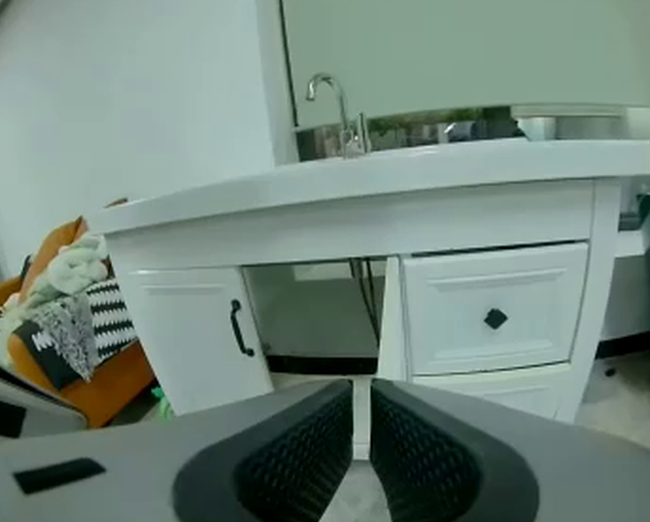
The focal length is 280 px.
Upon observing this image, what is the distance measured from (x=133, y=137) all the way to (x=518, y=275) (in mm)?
1414

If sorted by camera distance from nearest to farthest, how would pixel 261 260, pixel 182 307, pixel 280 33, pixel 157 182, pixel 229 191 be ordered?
1. pixel 229 191
2. pixel 261 260
3. pixel 182 307
4. pixel 280 33
5. pixel 157 182

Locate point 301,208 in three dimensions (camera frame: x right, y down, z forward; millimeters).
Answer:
(-37, -79, 430)

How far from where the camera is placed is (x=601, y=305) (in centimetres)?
34.4

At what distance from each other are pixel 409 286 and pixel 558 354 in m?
0.305

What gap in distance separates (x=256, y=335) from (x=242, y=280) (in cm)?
11.2

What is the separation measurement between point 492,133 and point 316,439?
1.145 metres

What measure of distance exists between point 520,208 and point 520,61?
82.0 cm

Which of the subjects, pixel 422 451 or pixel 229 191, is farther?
pixel 229 191

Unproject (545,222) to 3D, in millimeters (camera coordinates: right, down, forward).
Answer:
(316, -53, 336)

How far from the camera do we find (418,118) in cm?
93.5

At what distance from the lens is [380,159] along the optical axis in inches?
13.43

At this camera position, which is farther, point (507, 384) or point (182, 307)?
point (182, 307)

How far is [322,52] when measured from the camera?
903 millimetres

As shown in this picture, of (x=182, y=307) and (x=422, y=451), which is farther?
(x=182, y=307)

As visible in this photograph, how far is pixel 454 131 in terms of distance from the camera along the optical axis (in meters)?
0.929

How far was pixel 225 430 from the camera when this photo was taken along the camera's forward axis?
70 mm

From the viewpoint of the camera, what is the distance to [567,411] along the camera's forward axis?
419 millimetres

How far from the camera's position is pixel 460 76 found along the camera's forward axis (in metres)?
0.798

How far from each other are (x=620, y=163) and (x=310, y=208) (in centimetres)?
45.0

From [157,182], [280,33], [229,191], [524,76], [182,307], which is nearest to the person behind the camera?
[229,191]

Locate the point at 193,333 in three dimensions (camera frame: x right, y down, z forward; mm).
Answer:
(-285, 158, 593)

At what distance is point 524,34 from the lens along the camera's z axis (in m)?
0.670
